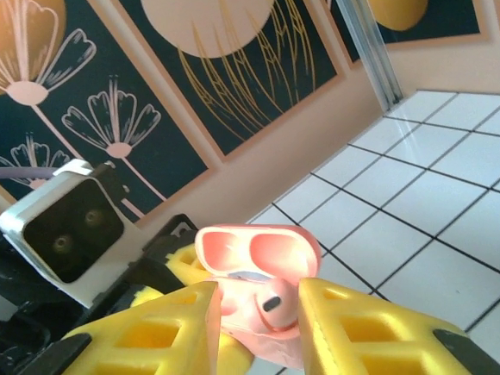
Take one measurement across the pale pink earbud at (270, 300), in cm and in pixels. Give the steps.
Real span ~ 1.6 cm
Edge pixels: (270, 280), (270, 331)
Apparent span = 331 - 280 = 51 px
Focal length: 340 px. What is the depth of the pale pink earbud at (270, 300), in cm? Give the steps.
Depth = focal length * real span / apparent span = 340 * 1.6 / 51 = 10.7 cm
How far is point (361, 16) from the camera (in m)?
0.710
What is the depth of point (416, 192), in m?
0.497
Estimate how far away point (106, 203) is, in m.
0.175
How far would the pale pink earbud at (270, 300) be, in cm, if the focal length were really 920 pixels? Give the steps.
Depth = focal length * real span / apparent span = 920 * 1.6 / 51 = 28.9 cm
